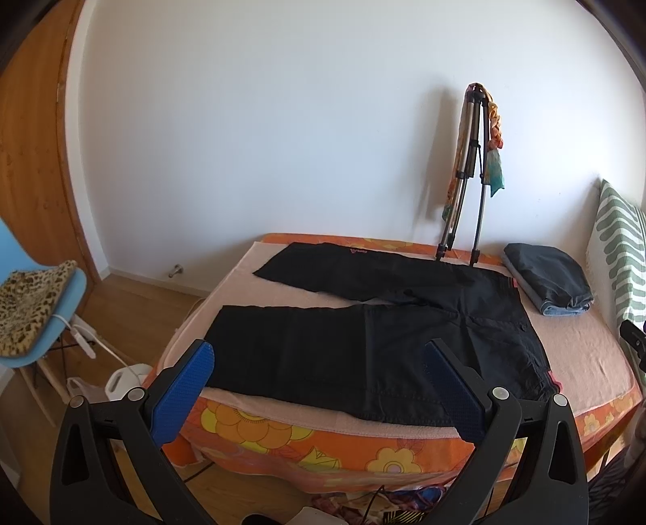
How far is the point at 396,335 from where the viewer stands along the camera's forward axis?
397 millimetres

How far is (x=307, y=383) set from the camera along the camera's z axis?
323 mm

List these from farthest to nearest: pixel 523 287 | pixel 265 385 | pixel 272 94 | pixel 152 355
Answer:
1. pixel 152 355
2. pixel 272 94
3. pixel 523 287
4. pixel 265 385

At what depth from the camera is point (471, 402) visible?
0.06m

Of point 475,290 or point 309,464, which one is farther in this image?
point 475,290

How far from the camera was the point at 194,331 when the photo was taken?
16.58 inches

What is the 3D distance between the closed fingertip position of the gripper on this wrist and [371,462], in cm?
22.4

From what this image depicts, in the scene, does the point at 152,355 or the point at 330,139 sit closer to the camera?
the point at 330,139

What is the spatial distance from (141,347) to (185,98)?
37.23 inches

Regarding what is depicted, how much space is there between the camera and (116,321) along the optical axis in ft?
2.87

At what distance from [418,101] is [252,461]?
84.5cm

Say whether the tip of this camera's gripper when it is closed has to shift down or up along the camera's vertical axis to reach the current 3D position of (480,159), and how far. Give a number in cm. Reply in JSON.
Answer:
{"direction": "up", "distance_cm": 31.3}

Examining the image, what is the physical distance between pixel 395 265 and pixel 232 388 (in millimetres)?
458

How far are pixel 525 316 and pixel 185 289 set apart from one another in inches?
50.39

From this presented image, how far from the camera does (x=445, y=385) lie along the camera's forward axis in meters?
0.08

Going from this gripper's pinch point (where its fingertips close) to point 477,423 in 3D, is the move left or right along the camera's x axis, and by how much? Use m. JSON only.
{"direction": "right", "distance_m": 0.051}

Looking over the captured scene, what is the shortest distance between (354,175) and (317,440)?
645 millimetres

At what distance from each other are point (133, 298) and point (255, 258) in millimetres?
871

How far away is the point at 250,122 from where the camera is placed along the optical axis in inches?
24.99

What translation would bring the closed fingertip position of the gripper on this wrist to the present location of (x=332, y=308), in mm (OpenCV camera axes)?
(28, 43, 337)

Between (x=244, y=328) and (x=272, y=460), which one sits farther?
(x=244, y=328)

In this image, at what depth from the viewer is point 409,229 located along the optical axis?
2.364ft

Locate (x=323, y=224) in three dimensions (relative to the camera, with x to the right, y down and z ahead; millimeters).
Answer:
(15, -137, 770)

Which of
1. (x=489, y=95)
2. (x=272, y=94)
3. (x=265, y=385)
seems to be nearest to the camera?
(x=265, y=385)

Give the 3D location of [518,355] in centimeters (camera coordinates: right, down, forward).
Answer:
(36.2, 15.8, 31.8)

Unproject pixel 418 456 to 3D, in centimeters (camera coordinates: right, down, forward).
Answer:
(12.3, 23.1, 21.8)

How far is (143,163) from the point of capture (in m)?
0.76
